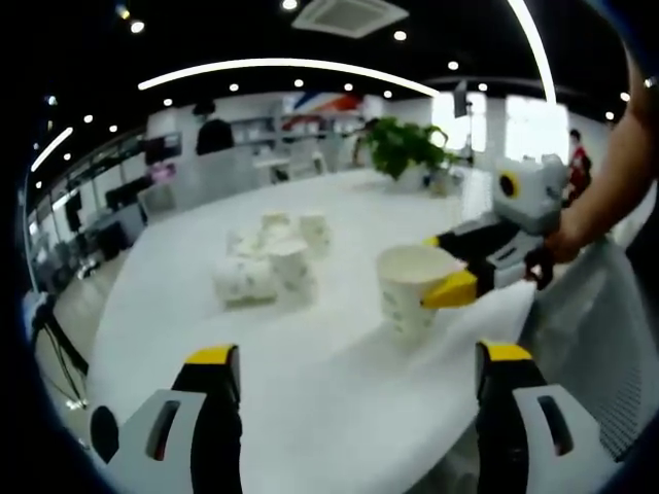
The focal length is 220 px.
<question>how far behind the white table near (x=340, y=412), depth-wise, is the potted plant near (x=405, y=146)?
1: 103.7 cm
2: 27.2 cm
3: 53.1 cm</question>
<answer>3</answer>
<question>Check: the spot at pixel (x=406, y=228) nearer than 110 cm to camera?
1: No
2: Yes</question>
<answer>2</answer>
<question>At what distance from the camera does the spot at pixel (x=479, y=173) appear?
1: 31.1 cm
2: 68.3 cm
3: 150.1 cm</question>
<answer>3</answer>
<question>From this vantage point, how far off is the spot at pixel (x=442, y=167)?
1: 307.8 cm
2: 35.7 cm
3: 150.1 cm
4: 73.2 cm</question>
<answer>4</answer>
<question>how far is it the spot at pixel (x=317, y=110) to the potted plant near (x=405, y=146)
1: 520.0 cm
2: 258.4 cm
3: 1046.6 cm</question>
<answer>1</answer>
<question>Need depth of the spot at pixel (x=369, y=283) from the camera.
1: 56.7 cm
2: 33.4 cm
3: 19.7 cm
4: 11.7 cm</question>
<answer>2</answer>
